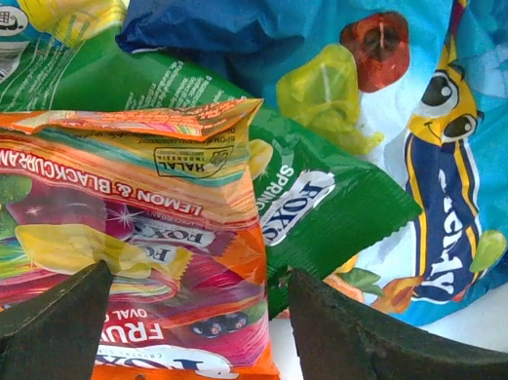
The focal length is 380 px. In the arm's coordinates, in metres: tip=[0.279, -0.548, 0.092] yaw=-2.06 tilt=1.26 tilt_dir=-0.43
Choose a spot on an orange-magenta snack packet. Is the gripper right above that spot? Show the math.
Orange-magenta snack packet: pixel (110, 235)
Where the gripper would land: (196, 276)
Gap right in the image ≈ -0.024 m
Gap up in the image ≈ 0.007 m
Image right, in the arm's axes = (cos(yaw), sin(yaw)) = (cos(-2.06), sin(-2.06)) = (-0.470, -0.883)
Image up, in the arm's axes = (-sin(yaw), cos(yaw)) = (0.883, -0.470)
Move = gap right × image right + gap up × image up = -0.024 × (-0.470, -0.883) + 0.007 × (0.883, -0.470) = (0.017, 0.018) m
New position = tip + move = (0.279, -0.548) + (0.017, 0.018) = (0.296, -0.530) m
Length of the move = √(0.017² + 0.018²) = 0.025 m
Lined up (within 0.02 m)? 0.025 ≥ 0.02, so no
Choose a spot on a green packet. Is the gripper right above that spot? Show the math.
Green packet: pixel (315, 201)
Where the gripper would land: (196, 276)
Gap right in the image ≈ 0.044 m
Gap up in the image ≈ 0.018 m
Image right, in the arm's axes = (cos(yaw), sin(yaw)) = (cos(-2.06), sin(-2.06)) = (-0.470, -0.883)
Image up, in the arm's axes = (-sin(yaw), cos(yaw)) = (0.883, -0.470)
Move = gap right × image right + gap up × image up = 0.044 × (-0.470, -0.883) + 0.018 × (0.883, -0.470) = (-0.005, -0.047) m
New position = tip + move = (0.279, -0.548) + (-0.005, -0.047) = (0.274, -0.595) m
Length of the move = √((-0.005)² + (-0.047)²) = 0.047 m
Lined up (within 0.02 m)? 0.047 ≥ 0.02, so no
